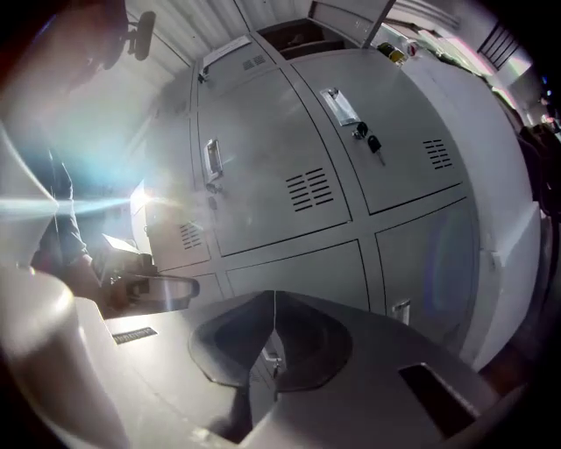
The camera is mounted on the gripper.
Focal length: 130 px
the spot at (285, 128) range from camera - 8 inches
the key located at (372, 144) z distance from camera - 6 inches
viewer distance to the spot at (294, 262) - 8 inches
